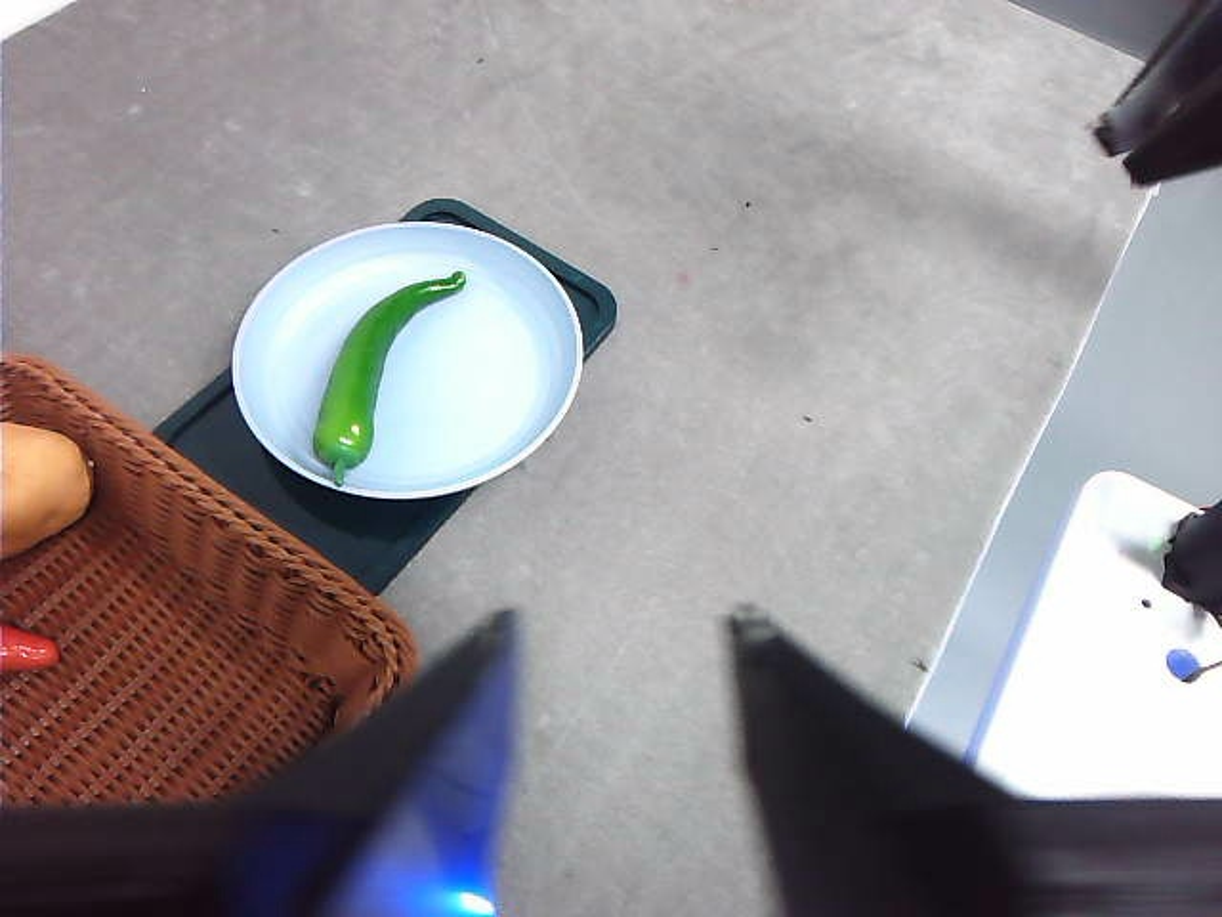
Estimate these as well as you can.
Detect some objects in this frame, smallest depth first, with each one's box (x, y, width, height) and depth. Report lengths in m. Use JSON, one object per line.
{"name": "red chili pepper", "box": [0, 625, 59, 47], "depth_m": 0.404}
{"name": "brown wicker basket", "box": [0, 355, 416, 449], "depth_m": 0.430}
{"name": "green chili pepper", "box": [313, 271, 153, 214], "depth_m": 0.472}
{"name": "white plate", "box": [970, 472, 252, 327], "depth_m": 0.472}
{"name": "black tray", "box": [155, 199, 462, 393], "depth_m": 0.475}
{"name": "white plate", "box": [233, 222, 349, 277], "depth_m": 0.535}

